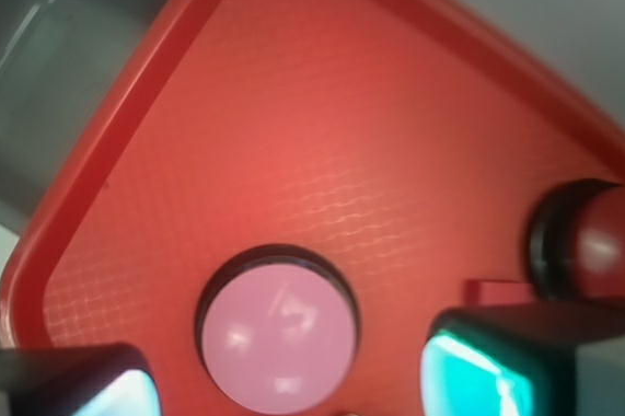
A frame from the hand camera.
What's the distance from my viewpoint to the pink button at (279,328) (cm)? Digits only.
16
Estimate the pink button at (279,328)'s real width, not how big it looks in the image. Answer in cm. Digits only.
7
